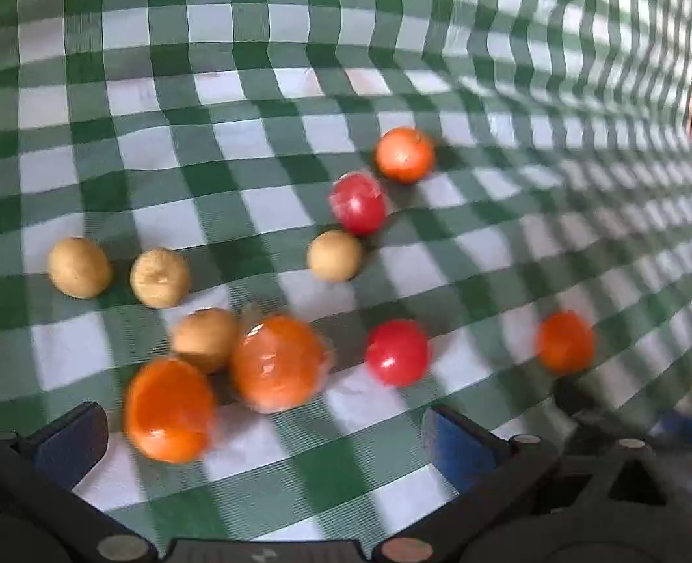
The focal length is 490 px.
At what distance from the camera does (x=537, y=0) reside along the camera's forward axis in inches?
16.40

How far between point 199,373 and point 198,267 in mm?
65

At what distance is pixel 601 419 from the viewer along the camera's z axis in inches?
7.30

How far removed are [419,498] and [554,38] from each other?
48.7 cm

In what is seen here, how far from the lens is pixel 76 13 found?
0.243 m

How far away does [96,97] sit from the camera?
0.847 feet

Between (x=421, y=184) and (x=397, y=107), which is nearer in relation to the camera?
(x=421, y=184)

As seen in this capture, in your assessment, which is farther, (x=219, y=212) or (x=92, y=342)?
(x=219, y=212)

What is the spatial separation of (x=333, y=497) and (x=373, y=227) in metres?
0.140

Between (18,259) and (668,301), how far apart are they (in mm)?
452

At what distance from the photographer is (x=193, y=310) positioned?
20.2cm

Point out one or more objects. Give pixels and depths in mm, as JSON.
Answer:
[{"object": "wrapped orange", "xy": [277, 362], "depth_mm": 174}, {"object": "green-and-white checked cloth", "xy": [215, 51], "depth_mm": 303}, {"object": "tan fruit", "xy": [205, 340], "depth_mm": 180}]

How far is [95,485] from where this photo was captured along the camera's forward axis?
0.483 feet

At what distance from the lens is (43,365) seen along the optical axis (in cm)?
16.4

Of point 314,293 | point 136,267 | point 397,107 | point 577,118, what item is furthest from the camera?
point 577,118

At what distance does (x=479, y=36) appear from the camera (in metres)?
0.414

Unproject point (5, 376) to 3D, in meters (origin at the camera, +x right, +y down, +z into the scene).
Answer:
(-0.133, 0.038, 0.154)

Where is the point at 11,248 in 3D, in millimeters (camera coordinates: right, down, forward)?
(-154, -16, 186)
